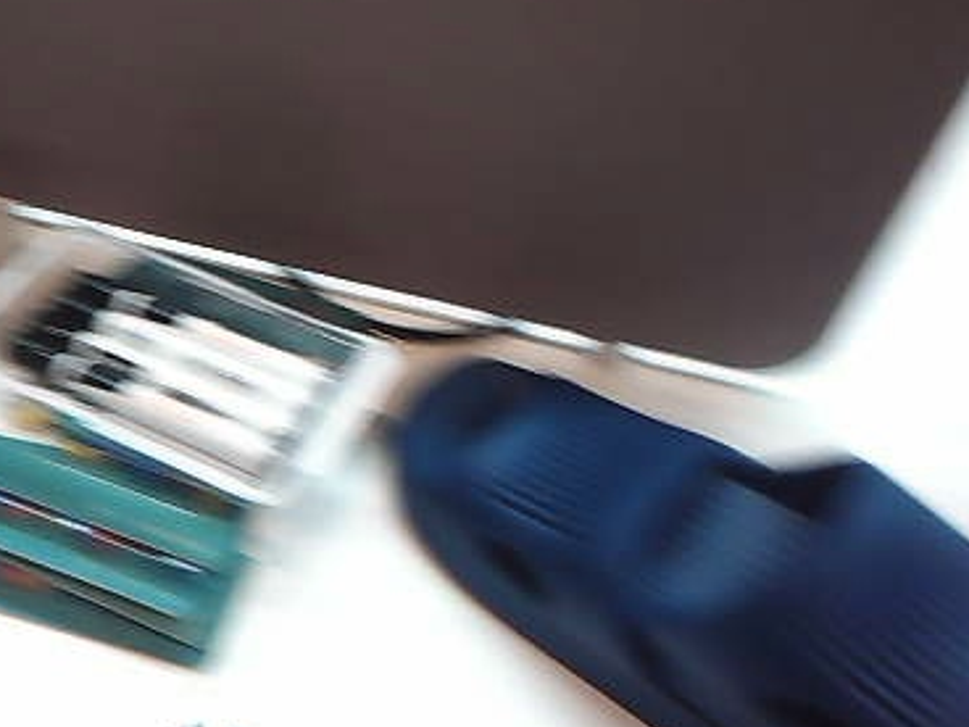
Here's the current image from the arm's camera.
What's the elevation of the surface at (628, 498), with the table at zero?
7.1 cm

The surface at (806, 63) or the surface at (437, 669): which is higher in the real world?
The surface at (806, 63)

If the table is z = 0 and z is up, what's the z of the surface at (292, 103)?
13.0 cm

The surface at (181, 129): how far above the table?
9.9 cm

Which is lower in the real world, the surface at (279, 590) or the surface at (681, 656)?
The surface at (279, 590)

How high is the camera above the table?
46.4 cm

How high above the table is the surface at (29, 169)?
5.0 cm

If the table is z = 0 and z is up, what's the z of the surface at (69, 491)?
4.5 cm

